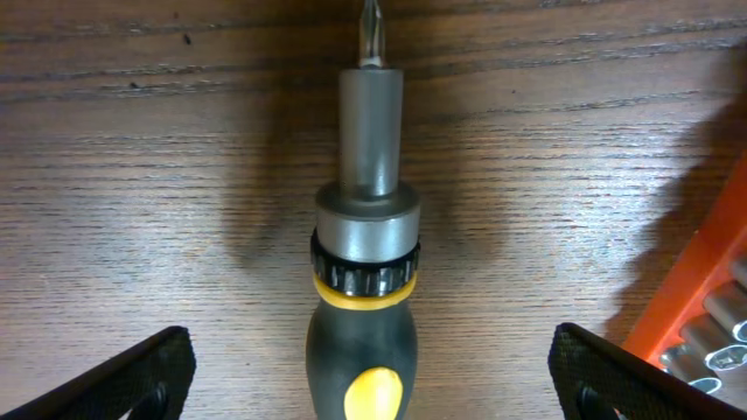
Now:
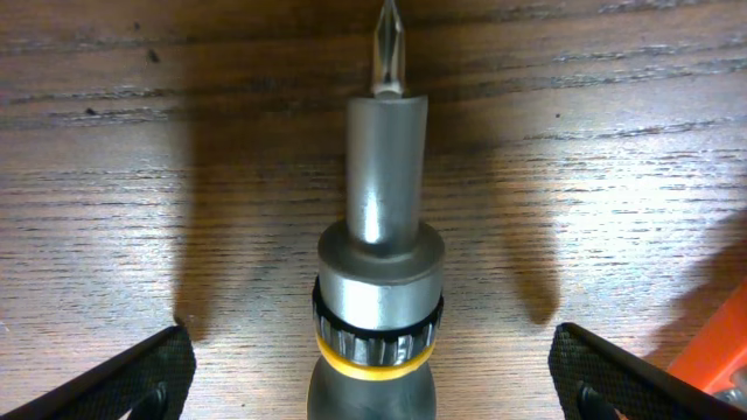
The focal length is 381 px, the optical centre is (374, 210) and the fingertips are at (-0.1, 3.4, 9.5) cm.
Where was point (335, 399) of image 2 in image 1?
[329, 336]
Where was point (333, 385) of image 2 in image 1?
[327, 322]
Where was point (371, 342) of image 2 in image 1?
[358, 272]
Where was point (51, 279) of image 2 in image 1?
[88, 235]
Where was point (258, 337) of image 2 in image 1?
[263, 294]
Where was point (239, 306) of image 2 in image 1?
[248, 263]
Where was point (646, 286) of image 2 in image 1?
[603, 249]
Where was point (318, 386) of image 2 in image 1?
[315, 328]
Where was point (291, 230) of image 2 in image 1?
[294, 191]
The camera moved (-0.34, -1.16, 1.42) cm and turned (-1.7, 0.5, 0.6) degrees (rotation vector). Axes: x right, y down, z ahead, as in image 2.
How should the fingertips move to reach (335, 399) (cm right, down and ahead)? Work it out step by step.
Match in image 1: (329, 336)
Lens distortion: small
With the camera's turn undone = (329, 336) rotated by (1.7, -0.5, -0.6) degrees = (327, 324)
Disparity in y = 324 − 399 = -75 px
Pixels from centre = 324 − 210 = 114 px
Depth = (focal length × move down − pixels from centre × move ahead) / disparity = (381 × (-1.16) − 114 × 1.42) / (-75) = (-441.96 − 161.88) / (-75) = -603.84 / (-75) = 8.1 cm
Right of the camera = (x − centre x) × depth / focal length = (335 − 374) × 8.1 / 381 = -0.8 cm
Down from the camera = (y − centre y) × depth / focal length = (399 − 210) × 8.1 / 381 = 4.0 cm
From the fingertips = (right, down, depth) − fingertips = (-0.8, 4.0, 8.1) − (-0.1, 3.4, 9.5) = (-0.7, 0.6, -1.4) cm
If I closed now, would that point be between the fingertips? yes
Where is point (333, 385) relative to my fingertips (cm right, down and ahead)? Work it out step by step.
Match in image 1: (327, 322)
Lens distortion: small
With the camera's turn undone = (327, 322) rotated by (1.7, -0.5, -0.6) degrees = (325, 310)
Disparity in y = 310 − 385 = -75 px
Pixels from centre = 310 − 210 = 100 px
Depth = (focal length × move down − pixels from centre × move ahead) / disparity = (381 × (-1.16) − 100 × 1.42) / (-75) = (-441.96 − 142) / (-75) = -583.96 / (-75) = 7.8 cm
Right of the camera = (x − centre x) × depth / focal length = (333 − 374) × 7.8 / 381 = -0.8 cm
Down from the camera = (y − centre y) × depth / focal length = (385 − 210) × 7.8 / 381 = 3.6 cm
From the fingertips = (right, down, depth) − fingertips = (-0.8, 3.6, 7.8) − (-0.1, 3.4, 9.5) = (-0.7, 0.2, -1.7) cm
If I closed now, would that point be between the fingertips? yes
